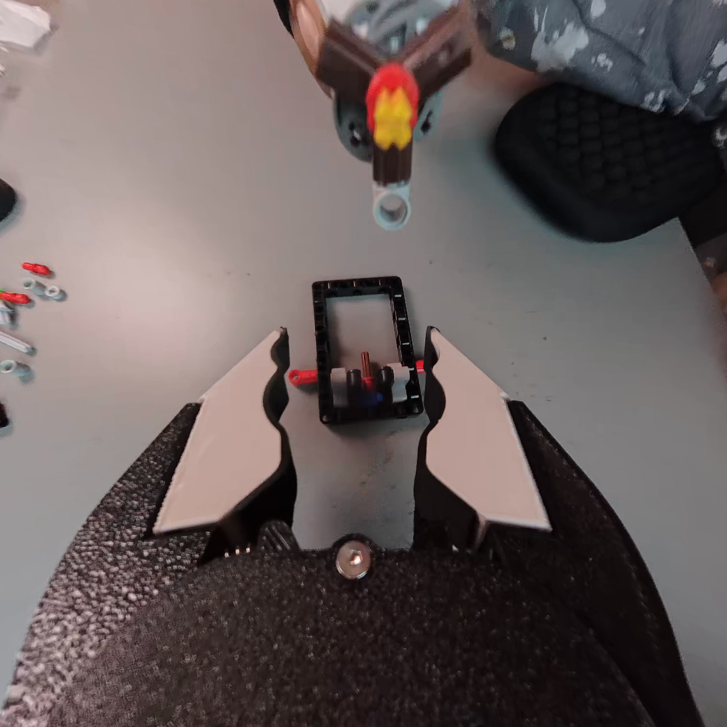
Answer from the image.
Q: In this picture, how far from the camera is the red pin seen at 301,375? No need to be exact.
A: 17 cm.
Q: In this picture, how far from the camera is the surface at 149,187? No need to be exact.
A: 21 cm.
Q: In this picture, how far from the camera is the copper-coloured pin seen at 364,360? No need to be exact.
A: 17 cm.
Q: In this picture, how far from the camera is the surface at 78,401? No need to be exact.
A: 17 cm.
Q: In this picture, how far from the camera is the surface at 515,514? No need to be exact.
A: 6 cm.
Q: In this picture, how far from the camera is the surface at 102,150? No need to be exact.
A: 22 cm.
